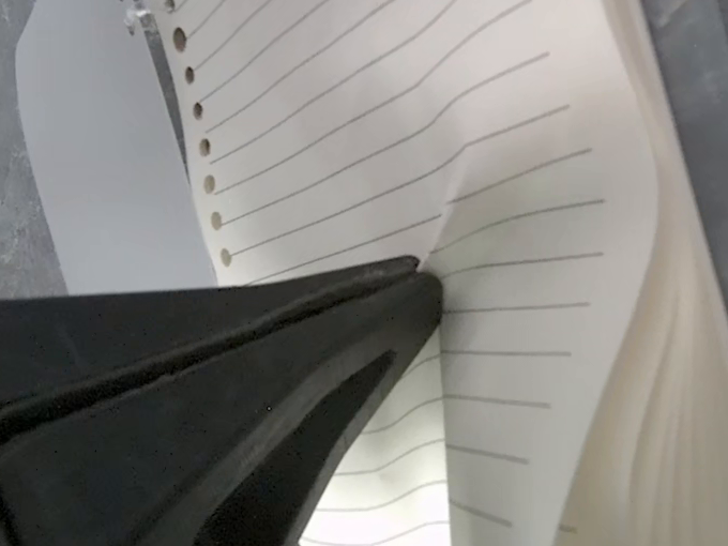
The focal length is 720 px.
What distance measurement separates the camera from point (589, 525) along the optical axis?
0.122m

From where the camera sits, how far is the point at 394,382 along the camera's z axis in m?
0.147

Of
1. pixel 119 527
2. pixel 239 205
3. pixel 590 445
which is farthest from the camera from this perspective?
pixel 239 205

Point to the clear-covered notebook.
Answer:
(688,501)

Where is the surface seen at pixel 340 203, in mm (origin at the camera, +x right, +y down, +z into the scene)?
(-4, -15, 162)

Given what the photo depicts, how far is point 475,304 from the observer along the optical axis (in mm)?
134

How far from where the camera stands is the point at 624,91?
10.3 cm

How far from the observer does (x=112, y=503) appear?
0.309 feet

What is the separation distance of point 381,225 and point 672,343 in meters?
0.066

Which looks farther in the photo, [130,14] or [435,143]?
[130,14]

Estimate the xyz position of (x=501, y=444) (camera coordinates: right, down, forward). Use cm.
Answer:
(2.6, 2.9, 13.3)

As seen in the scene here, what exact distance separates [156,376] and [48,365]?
14mm

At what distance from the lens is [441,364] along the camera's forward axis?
5.74 inches

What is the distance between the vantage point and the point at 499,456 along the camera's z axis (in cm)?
13.4

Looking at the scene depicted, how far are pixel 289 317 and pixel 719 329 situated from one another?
67mm

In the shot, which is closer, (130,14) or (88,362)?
(88,362)

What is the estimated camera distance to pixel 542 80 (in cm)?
11.3

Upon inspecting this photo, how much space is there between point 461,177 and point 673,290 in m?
0.043
